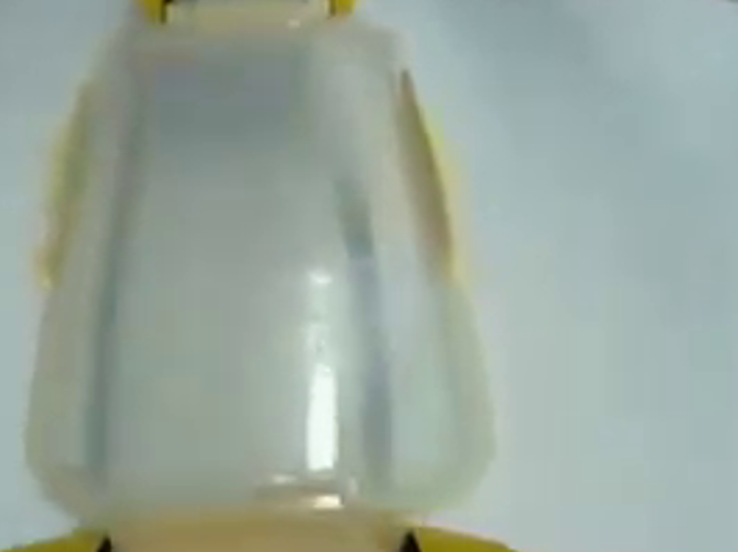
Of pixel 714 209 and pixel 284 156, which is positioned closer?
pixel 284 156

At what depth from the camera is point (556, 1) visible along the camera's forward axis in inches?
15.74

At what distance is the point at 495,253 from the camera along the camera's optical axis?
266 mm

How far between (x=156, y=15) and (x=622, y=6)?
15.79 inches

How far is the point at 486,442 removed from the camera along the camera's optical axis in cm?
22.0

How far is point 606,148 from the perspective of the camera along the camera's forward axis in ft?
1.055

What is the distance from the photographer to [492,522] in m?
0.206

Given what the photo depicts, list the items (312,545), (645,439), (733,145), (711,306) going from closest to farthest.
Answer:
(312,545) < (645,439) < (711,306) < (733,145)

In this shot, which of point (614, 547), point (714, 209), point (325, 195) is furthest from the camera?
point (714, 209)

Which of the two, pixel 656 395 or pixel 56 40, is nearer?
pixel 656 395

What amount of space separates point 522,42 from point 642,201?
0.131 m

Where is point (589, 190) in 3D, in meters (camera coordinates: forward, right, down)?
(0.301, 0.121, -0.045)

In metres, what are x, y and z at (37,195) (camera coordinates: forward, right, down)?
(0.232, -0.148, -0.036)

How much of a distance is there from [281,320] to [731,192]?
0.324 metres

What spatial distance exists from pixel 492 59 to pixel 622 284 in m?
0.158

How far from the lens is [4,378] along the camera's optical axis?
19.0 cm

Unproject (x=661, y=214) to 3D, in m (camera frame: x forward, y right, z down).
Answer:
(0.306, 0.169, -0.033)

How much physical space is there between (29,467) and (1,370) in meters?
0.041

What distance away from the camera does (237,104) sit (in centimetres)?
19.2

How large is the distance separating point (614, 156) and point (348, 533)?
280 millimetres

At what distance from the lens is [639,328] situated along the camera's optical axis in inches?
10.39

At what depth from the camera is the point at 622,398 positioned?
0.244 metres
